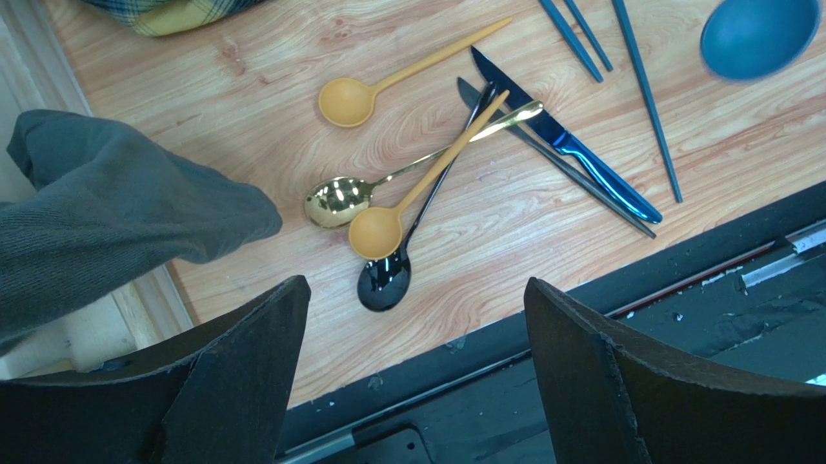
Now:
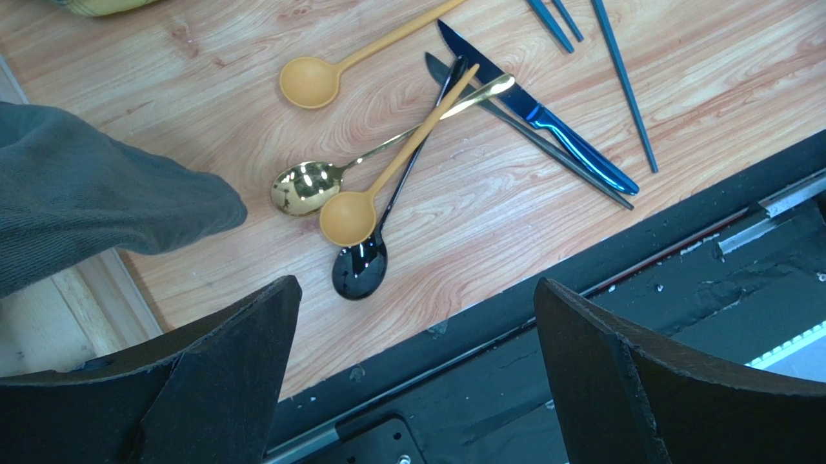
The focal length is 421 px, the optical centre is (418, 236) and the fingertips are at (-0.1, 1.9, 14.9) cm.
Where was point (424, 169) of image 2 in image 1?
[451, 189]
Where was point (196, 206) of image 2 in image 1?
[239, 218]
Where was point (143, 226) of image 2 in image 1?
[196, 238]
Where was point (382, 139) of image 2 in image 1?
[412, 158]
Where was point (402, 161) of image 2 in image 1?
[431, 180]
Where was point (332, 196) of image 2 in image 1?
[362, 211]
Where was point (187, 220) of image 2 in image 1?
[231, 231]
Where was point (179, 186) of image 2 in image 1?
[224, 198]
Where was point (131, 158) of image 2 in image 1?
[182, 169]
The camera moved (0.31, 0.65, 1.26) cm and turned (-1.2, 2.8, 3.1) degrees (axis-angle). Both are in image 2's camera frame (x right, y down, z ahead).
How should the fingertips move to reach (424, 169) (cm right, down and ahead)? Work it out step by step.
Match in image 1: (451, 189)
Lens distortion: small
Without the rotation = (451, 189) rotated by (1.2, -2.8, -3.1) degrees = (428, 179)
Parallax in y = 179 - 169 = 10 px
Pixels from centre = 179 - 236 = -57 px
Depth = (focal length · move down - pixels from centre · move ahead) / parallax = (421 · 0.65 - (-57) · 1.26) / 10 = (273.65 - (-71.82)) / 10 = 345.47 / 10 = 34.5 cm
Right of the camera = (x - centre x) · depth / focal length = (424 - 418) · 34.5 / 421 = 0.5 cm
Down from the camera = (y - centre y) · depth / focal length = (169 - 236) · 34.5 / 421 = -5.5 cm
Offset = (right, down, depth) - fingertips = (0.5, -5.5, 34.5) - (-0.1, 1.9, 14.9) = (0.6, -7.4, 19.6) cm
If I closed now, would that point be between the fingertips? no
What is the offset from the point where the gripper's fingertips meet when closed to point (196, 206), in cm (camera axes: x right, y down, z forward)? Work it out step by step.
Match in image 1: (239, 218)
Lens distortion: small
Without the rotation = (239, 218) rotated by (1.2, -2.8, -3.1) degrees = (213, 219)
Parallax in x = 213 - 196 = 17 px
Pixels from centre = 213 - 418 = -205 px
Depth = (focal length · move right - pixels from centre · move ahead) / parallax = (421 · 0.31 - (-205) · 1.26) / 17 = (130.51 - (-258.3)) / 17 = 388.81 / 17 = 22.9 cm
Right of the camera = (x - centre x) · depth / focal length = (196 - 418) · 22.9 / 421 = -12.1 cm
Down from the camera = (y - centre y) · depth / focal length = (206 - 236) · 22.9 / 421 = -1.6 cm
Offset = (right, down, depth) - fingertips = (-12.1, -1.6, 22.9) - (-0.1, 1.9, 14.9) = (-12.0, -3.5, 8.0) cm
If I closed now, would that point be between the fingertips? no
